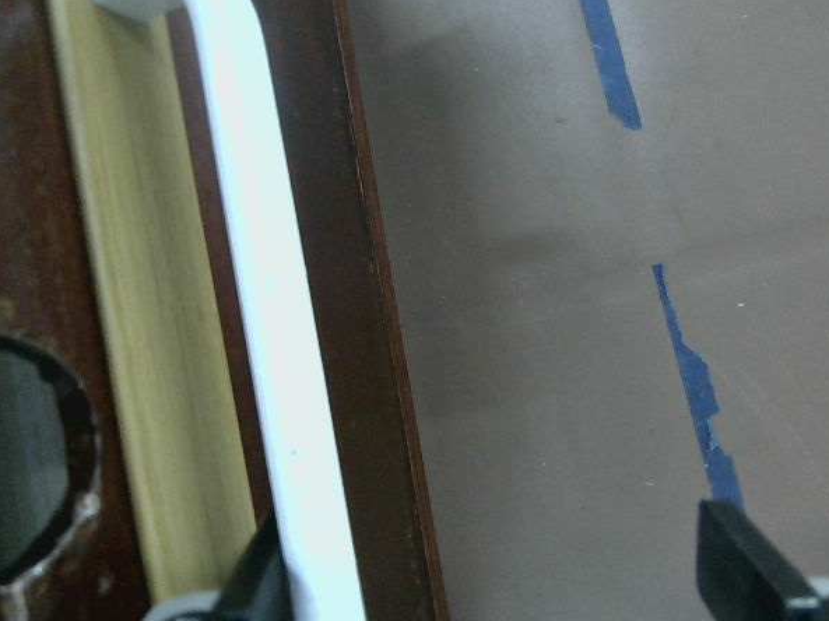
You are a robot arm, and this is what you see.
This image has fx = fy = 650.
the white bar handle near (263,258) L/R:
left
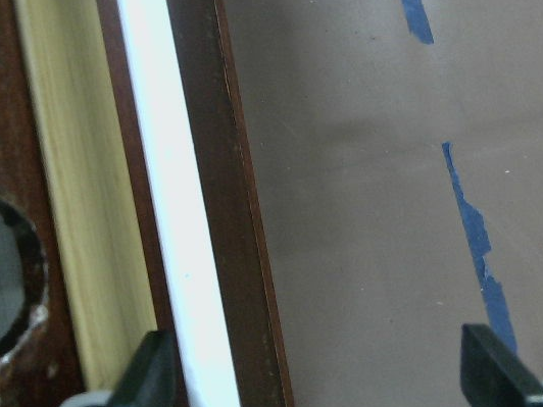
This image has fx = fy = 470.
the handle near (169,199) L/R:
left
